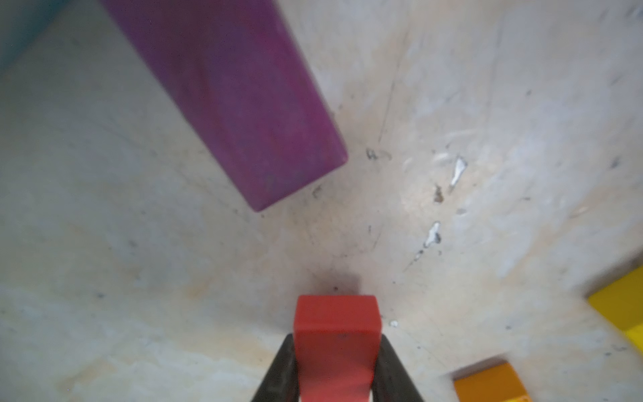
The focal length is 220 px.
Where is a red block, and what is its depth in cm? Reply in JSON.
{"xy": [338, 323], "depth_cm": 7.1}
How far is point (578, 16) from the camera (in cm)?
5.1
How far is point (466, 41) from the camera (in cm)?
5.3
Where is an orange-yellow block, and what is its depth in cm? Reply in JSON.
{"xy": [494, 384], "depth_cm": 10.4}
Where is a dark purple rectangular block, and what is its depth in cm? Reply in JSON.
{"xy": [217, 49], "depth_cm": 4.5}
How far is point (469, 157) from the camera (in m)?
0.065
